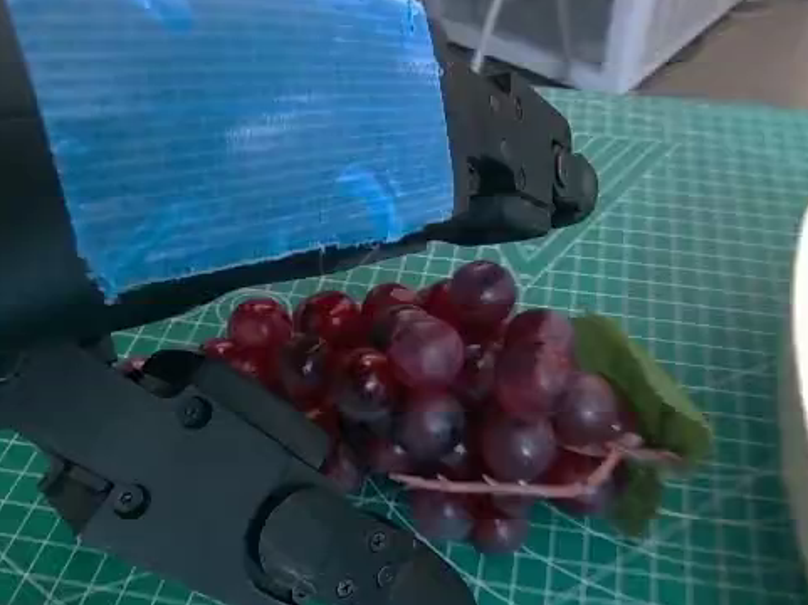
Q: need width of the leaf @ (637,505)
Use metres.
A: Something like 0.011 m.
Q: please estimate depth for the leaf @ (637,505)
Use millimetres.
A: About 166 mm.
